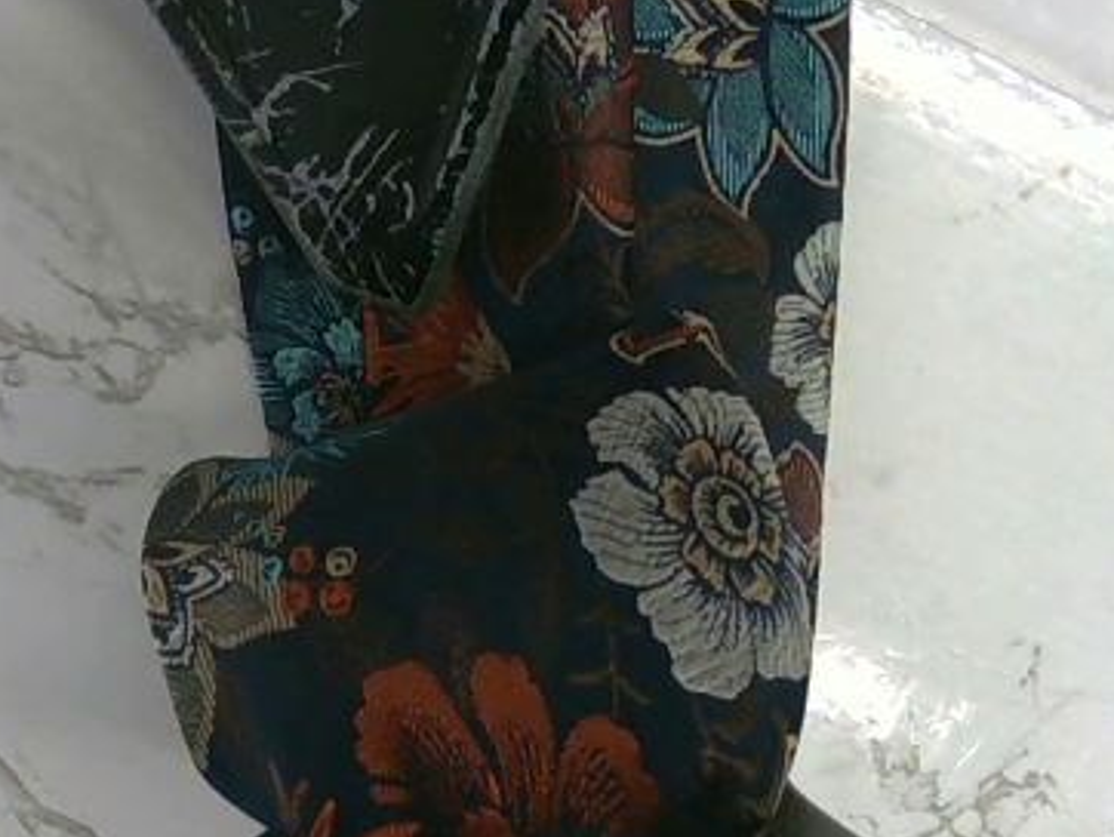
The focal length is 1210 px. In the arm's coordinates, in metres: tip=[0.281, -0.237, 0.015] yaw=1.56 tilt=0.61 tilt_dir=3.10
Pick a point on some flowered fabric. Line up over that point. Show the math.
Flowered fabric: pixel (487, 635)
Where the gripper would land: (564, 727)
Offset right in the image ≈ -0.006 m
Offset up in the image ≈ 0.027 m
Image right, in the arm's axes = (cos(yaw), sin(yaw)) = (cos(1.56), sin(1.56)) = (0.011, 1.000)
Image up, in the arm's axes = (-sin(yaw), cos(yaw)) = (-1.000, 0.011)
Move = offset right × image right + offset up × image up = -0.006 × (0.011, 1.000) + 0.027 × (-1.000, 0.011) = (-0.027, -0.006) m
New position = tip + move = (0.281, -0.237) + (-0.027, -0.006) = (0.254, -0.243) m
Distance to move = √((-0.027)² + (-0.006)²) = 0.028 m
Already lined up (within 0.02 m)? 0.028 ≥ 0.02, so no
